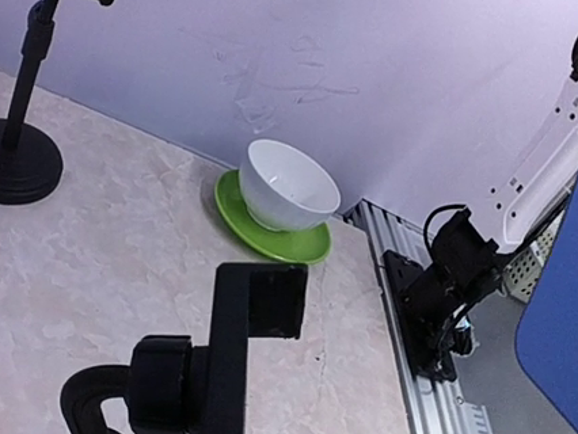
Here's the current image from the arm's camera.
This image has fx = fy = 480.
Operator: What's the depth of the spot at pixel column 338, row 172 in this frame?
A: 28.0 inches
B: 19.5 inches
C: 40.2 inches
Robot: A: 28.0 inches
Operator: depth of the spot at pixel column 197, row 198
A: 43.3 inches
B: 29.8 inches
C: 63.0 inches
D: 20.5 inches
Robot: D: 20.5 inches
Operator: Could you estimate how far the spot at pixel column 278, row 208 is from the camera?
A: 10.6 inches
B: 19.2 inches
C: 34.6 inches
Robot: B: 19.2 inches
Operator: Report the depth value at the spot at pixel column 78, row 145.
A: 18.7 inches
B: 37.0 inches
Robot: A: 18.7 inches
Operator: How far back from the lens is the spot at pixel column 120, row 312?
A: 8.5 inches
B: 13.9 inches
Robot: B: 13.9 inches
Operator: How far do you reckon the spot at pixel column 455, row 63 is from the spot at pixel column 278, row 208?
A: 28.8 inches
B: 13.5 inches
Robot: B: 13.5 inches
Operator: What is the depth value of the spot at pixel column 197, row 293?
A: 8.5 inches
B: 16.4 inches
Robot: B: 16.4 inches
